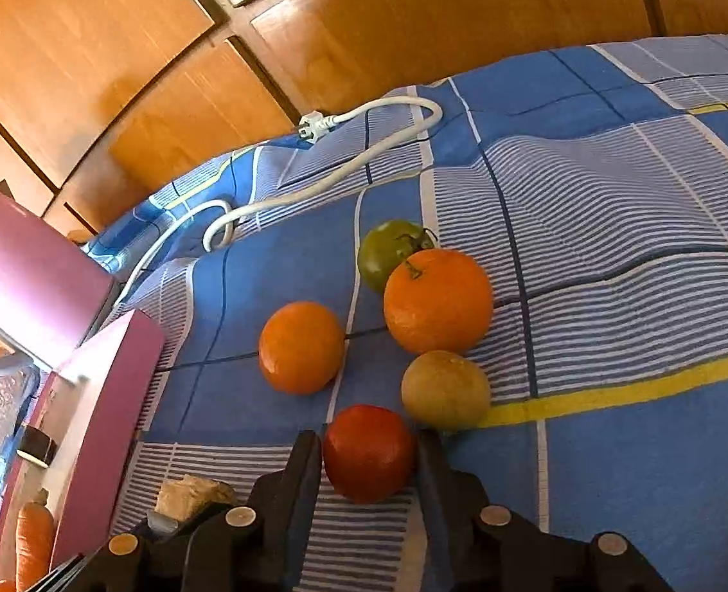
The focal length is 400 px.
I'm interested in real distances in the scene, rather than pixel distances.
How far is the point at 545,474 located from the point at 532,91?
0.824 feet

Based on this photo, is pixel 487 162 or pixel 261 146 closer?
pixel 487 162

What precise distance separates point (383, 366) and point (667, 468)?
109 mm

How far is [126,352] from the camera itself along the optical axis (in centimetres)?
21.5

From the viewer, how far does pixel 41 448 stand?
0.24 metres

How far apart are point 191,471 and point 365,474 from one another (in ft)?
0.35

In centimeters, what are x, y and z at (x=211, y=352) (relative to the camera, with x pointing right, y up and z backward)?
(-9.0, -3.2, -21.7)

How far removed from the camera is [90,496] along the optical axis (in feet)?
0.50

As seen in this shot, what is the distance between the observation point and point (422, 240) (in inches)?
6.23

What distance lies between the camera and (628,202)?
14.1 cm

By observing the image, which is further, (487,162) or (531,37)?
(531,37)

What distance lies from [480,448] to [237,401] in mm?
119

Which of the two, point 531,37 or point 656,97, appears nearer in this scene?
point 656,97

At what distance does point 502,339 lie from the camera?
13.3cm

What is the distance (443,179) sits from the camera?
0.21m

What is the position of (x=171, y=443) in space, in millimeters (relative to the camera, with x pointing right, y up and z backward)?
(-103, -76, -182)

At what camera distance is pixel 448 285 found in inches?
4.94

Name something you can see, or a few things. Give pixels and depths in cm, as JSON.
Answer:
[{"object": "red tomato", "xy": [369, 453], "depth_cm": 10.5}, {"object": "blue checked cloth", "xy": [665, 466], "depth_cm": 7.6}, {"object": "yellowish fruit", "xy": [444, 389], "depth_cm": 11.1}, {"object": "green tomato", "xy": [390, 254], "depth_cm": 15.8}]
